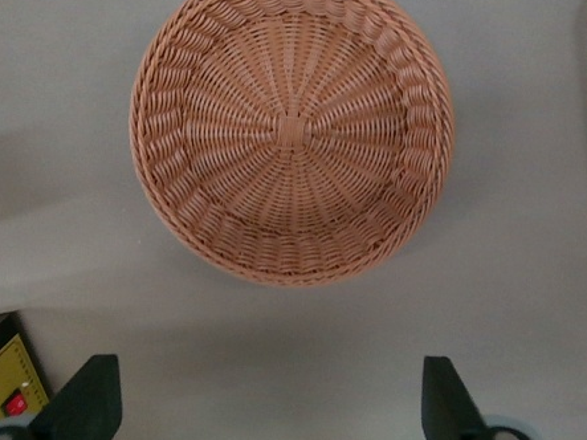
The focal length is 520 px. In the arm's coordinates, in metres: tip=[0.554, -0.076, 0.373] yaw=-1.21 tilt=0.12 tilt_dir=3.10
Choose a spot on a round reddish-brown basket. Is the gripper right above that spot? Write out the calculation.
Round reddish-brown basket: pixel (293, 118)
Spot straight below the gripper: (316, 153)
Error right in the image ≈ -0.021 m
Error up in the image ≈ 0.034 m
Image right, in the arm's axes = (cos(yaw), sin(yaw)) = (cos(-1.21), sin(-1.21)) = (0.353, -0.936)
Image up, in the arm's axes = (-sin(yaw), cos(yaw)) = (0.936, 0.353)
Move = error right · image right + error up · image up = -0.021 · (0.353, -0.936) + 0.034 · (0.936, 0.353) = (0.024, 0.032) m
New position = tip + move = (0.554, -0.076) + (0.024, 0.032) = (0.578, -0.044) m
Distance to move = √(0.024² + 0.032²) = 0.040 m
Lined up (within 0.02 m)? 0.040 ≥ 0.02, so no
